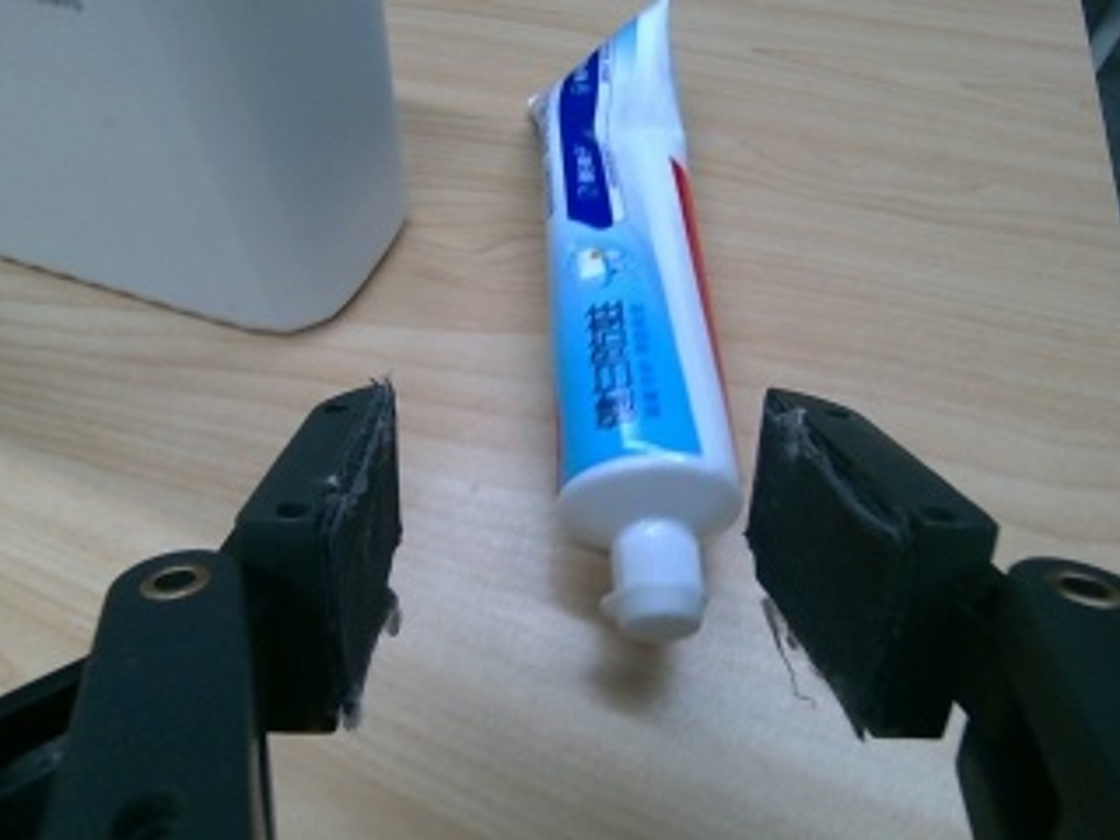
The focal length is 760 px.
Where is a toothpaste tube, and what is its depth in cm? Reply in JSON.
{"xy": [652, 481], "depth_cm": 14.2}
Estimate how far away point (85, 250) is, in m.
0.207
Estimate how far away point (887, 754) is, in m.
0.145
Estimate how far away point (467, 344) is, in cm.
20.7
